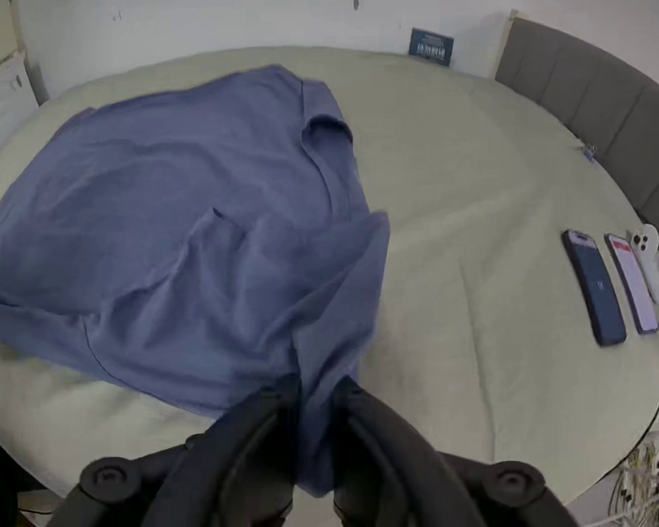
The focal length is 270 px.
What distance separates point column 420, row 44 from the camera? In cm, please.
74.8 centimeters
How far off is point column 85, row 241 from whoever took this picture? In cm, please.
17.9 centimeters
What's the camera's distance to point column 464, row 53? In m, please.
0.751 meters
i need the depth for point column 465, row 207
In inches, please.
9.8 inches
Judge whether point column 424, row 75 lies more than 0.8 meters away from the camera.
no
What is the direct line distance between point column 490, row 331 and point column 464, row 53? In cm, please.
114.0 centimeters
